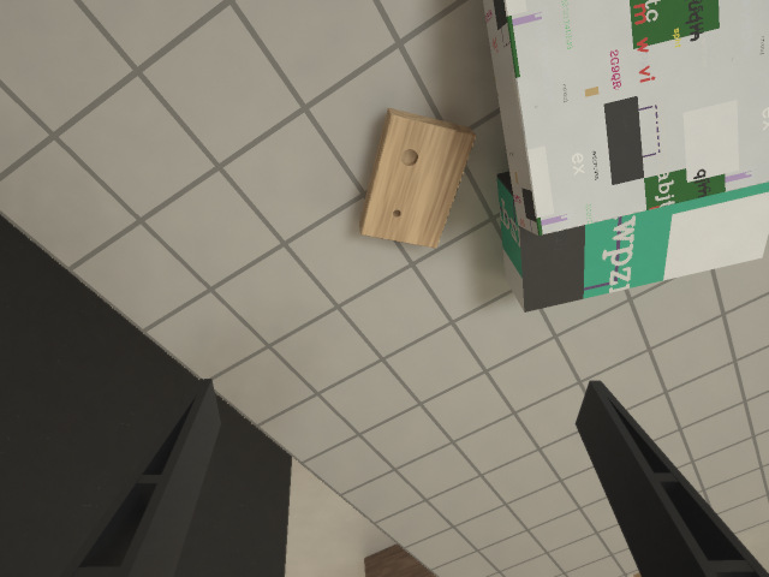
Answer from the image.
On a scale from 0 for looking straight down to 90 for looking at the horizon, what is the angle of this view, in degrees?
Around 34 deg
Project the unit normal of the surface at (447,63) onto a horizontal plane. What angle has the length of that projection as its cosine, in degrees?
Around 90 deg
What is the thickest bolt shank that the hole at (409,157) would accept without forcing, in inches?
Around 0.3 inches
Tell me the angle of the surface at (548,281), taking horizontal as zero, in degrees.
Around 0 deg
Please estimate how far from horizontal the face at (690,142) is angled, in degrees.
Around 18 deg
